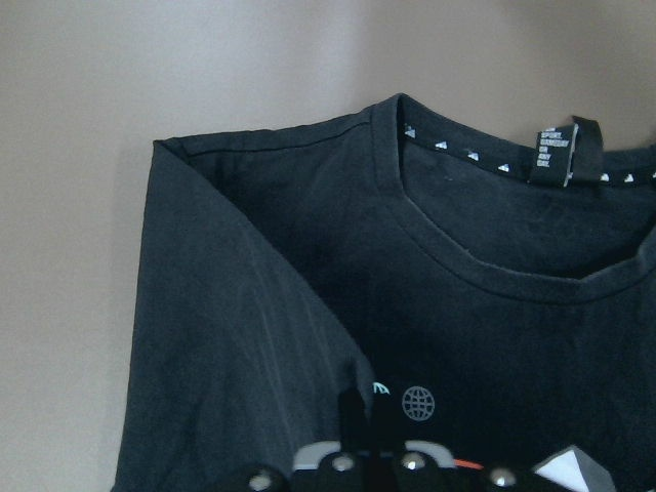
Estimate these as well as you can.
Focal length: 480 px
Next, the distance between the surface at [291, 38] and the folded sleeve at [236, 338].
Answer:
8.3in.
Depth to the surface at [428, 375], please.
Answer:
9.3in.
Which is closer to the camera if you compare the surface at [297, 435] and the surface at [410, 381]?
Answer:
The surface at [297, 435].
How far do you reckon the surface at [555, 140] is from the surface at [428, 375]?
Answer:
5.8in.
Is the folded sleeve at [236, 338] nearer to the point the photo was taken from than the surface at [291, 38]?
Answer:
Yep.
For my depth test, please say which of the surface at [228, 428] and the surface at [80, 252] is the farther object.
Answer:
The surface at [80, 252].
